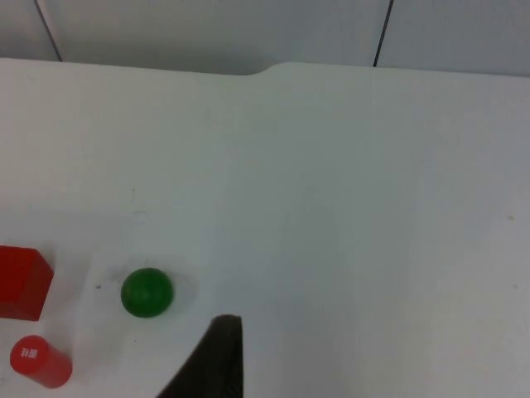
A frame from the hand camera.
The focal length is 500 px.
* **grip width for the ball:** 0.046 m
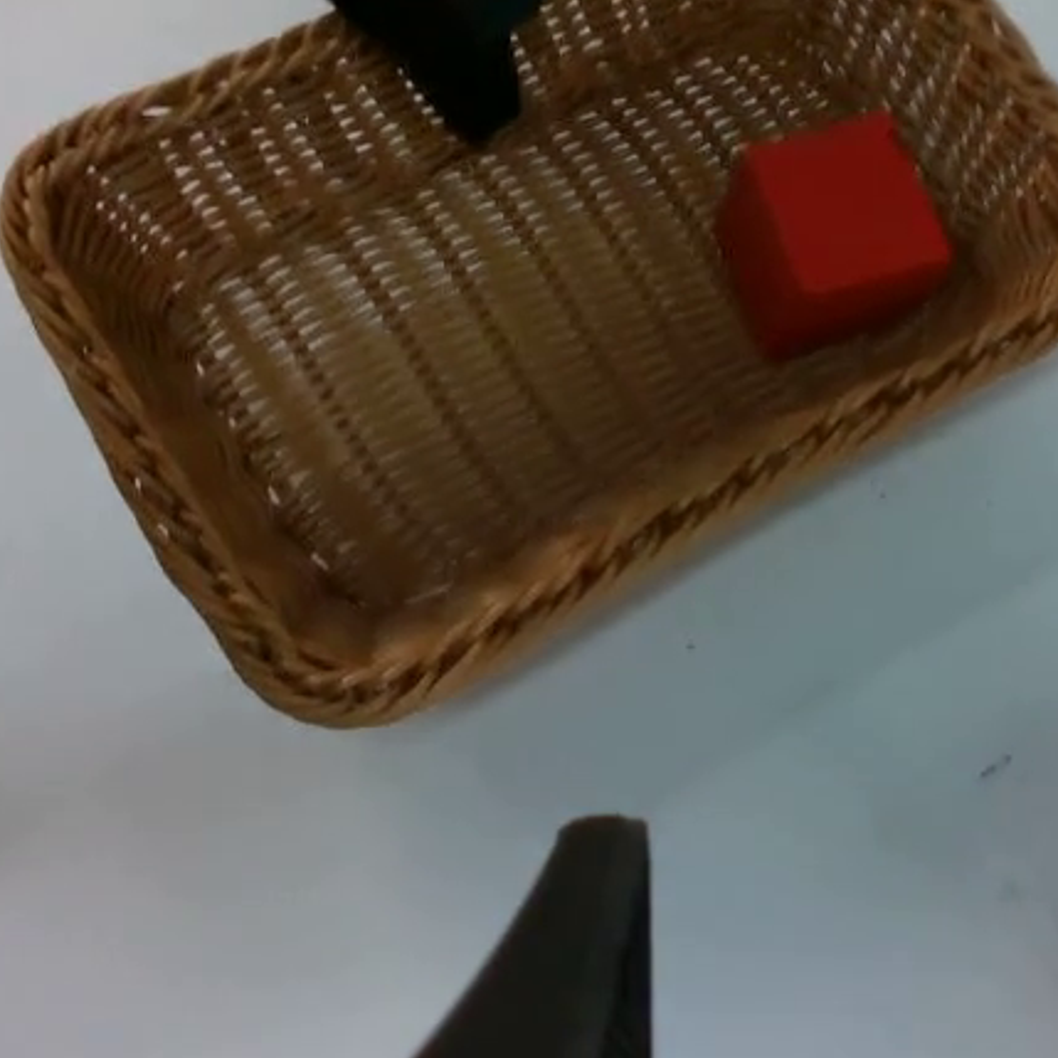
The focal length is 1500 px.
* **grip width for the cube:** 0.070 m
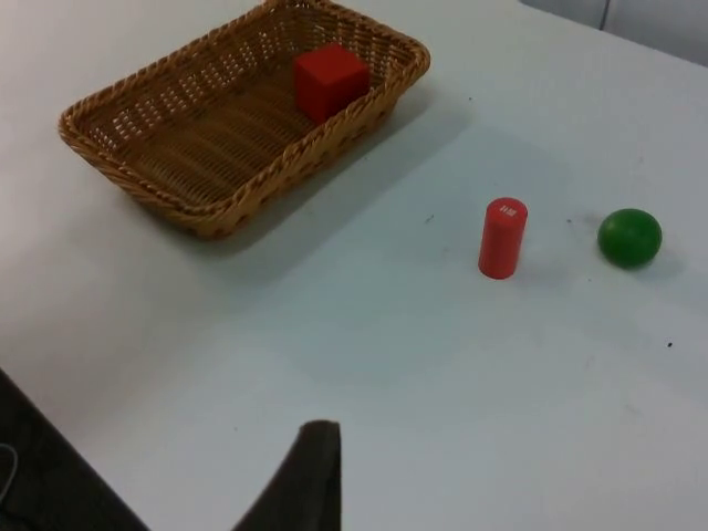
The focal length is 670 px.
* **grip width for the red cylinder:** 0.029 m
